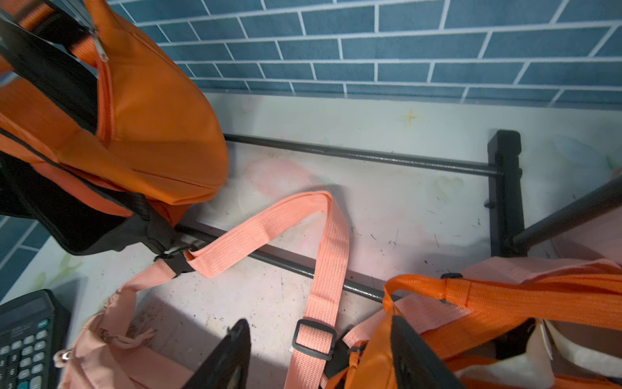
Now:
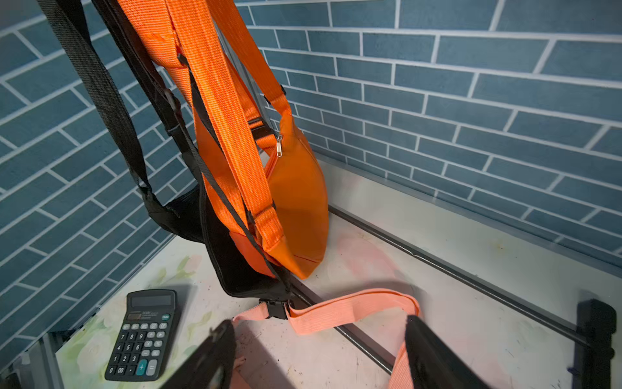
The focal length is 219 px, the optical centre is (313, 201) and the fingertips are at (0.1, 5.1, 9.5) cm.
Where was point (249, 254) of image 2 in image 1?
[71, 187]
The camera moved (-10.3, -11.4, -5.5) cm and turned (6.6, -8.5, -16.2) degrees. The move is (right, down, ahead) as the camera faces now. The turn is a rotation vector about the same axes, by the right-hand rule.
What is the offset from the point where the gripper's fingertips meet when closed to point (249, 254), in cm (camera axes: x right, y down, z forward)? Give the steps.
Same point in image 1: (71, 187)
Lens distortion: small
With the camera's turn undone = (71, 187) rotated by (-6.6, 8.5, 16.2) degrees = (144, 159)
Parallax in x = 144 - 249 = -105 px
Pixels from centre = 144 - 313 = -169 px
Depth = (focal length * move right - pixels from centre * move ahead) / parallax = (219 * (-10.3) - (-169) * (-5.5)) / (-105) = (-2255.7 - 929.5) / (-105) = -3185.2 / (-105) = 30.3 cm
Right of the camera ≈ -8.9 cm
Down from the camera ≈ 6.9 cm
From the fingertips = (right, down, depth) - fingertips = (-8.9, 6.9, 30.3) - (0.1, 5.1, 9.5) = (-9.0, 1.8, 20.8) cm
Would closing now pinch that exact spot? no
